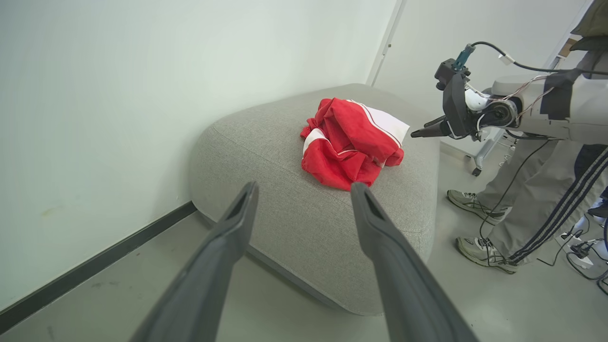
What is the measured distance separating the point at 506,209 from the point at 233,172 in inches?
48.58

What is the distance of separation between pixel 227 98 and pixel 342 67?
0.762 m

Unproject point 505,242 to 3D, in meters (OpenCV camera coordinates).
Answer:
(0.704, 0.213, 0.782)

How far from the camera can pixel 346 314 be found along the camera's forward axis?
58.9 centimetres

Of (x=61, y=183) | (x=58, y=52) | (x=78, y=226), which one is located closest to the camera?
(x=58, y=52)

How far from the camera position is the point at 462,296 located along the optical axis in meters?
0.721

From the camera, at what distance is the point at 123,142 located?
1.394ft

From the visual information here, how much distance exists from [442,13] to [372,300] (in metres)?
1.591

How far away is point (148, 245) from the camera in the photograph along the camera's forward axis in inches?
22.92

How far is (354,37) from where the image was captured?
3.578 ft

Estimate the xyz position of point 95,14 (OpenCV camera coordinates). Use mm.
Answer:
(-294, -236, 297)

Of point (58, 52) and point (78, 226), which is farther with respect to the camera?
point (78, 226)

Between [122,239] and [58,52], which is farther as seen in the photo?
[122,239]

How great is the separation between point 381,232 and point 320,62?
38.38 inches

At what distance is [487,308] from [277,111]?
88.7 cm

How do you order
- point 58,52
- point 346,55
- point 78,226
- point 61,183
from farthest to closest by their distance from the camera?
point 346,55 → point 78,226 → point 61,183 → point 58,52

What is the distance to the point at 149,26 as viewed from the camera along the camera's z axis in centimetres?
36.5

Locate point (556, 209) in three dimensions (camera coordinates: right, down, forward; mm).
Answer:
(708, 76, 608)

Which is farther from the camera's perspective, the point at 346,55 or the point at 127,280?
the point at 346,55

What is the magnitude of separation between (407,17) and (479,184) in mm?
1117

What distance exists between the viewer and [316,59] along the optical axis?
2.901ft

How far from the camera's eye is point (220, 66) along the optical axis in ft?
1.743

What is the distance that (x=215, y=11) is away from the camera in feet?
1.479
